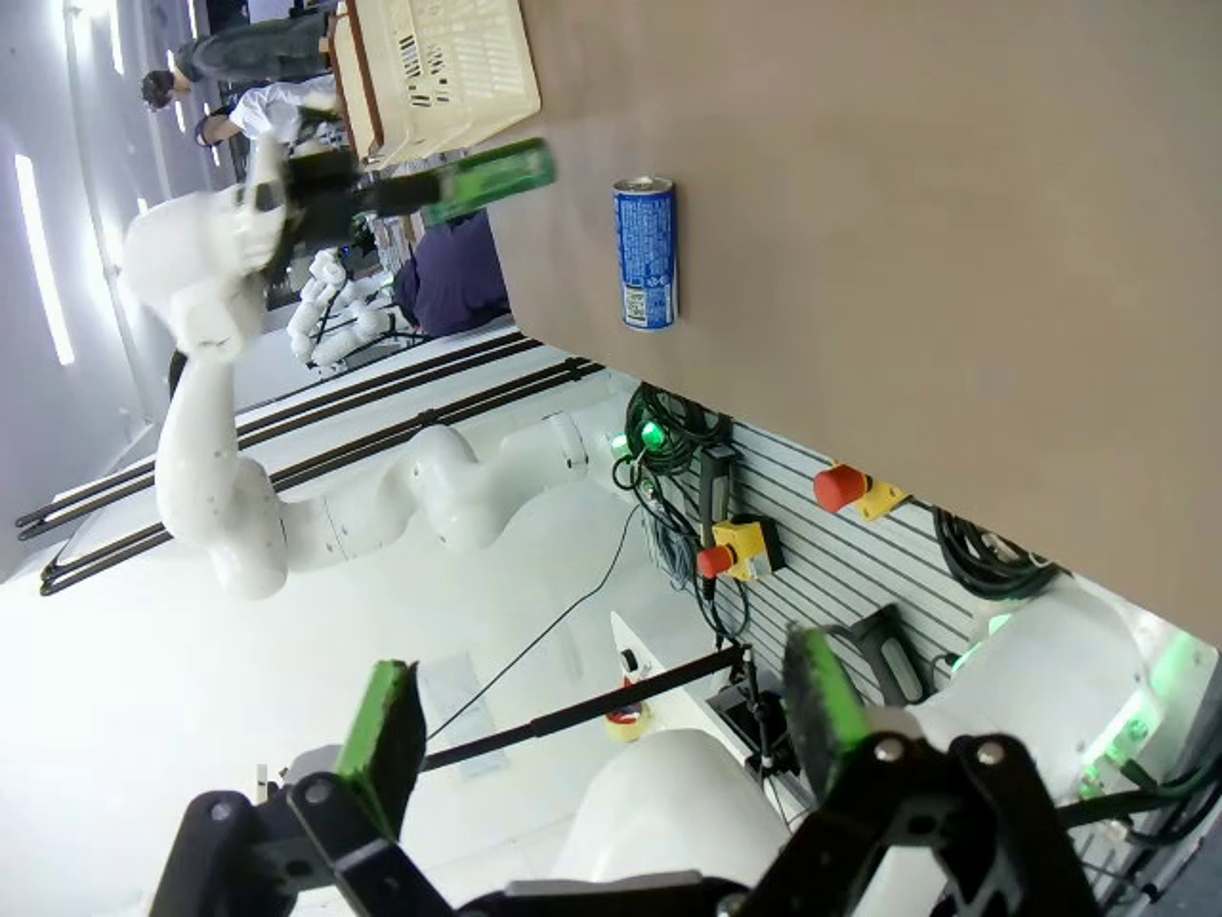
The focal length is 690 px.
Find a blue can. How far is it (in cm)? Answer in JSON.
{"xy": [642, 199], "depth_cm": 54.8}
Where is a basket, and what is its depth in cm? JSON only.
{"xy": [447, 71], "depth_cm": 69.3}
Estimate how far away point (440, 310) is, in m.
2.18
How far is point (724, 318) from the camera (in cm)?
57.2
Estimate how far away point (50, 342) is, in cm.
251.2
